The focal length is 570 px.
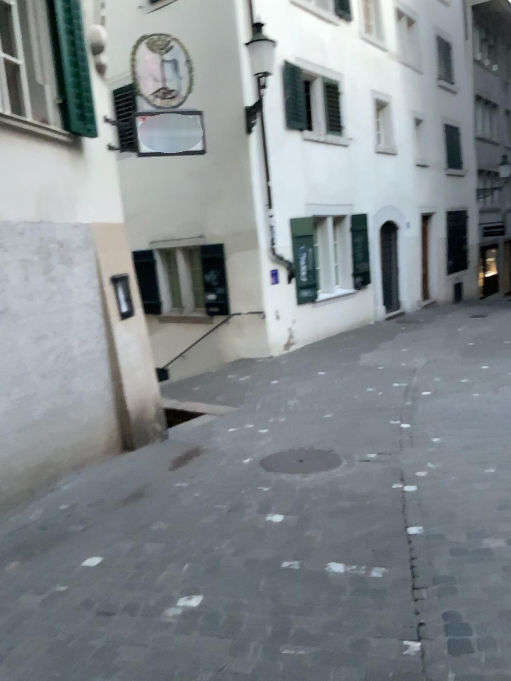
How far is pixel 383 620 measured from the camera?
8.02 ft

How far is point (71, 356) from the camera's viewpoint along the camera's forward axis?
4.84 m

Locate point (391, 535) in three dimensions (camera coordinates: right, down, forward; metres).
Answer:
(0.79, 1.17, 3.32)

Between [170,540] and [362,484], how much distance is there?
60.8 inches

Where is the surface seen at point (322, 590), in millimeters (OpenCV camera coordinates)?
(319, 1215, 2701)

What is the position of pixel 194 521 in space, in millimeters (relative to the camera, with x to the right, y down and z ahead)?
(-378, 1187, 3607)

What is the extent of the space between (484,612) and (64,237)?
4.03 meters

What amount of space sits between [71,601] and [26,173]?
10.0ft

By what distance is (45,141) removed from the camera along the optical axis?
14.9ft

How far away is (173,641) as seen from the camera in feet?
7.60

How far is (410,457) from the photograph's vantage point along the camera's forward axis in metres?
4.72

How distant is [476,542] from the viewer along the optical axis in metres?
3.14

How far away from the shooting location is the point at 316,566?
2947 millimetres

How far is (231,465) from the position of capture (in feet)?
15.7

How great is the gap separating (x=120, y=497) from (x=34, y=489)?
25.5 inches

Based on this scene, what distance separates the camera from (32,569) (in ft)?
9.89
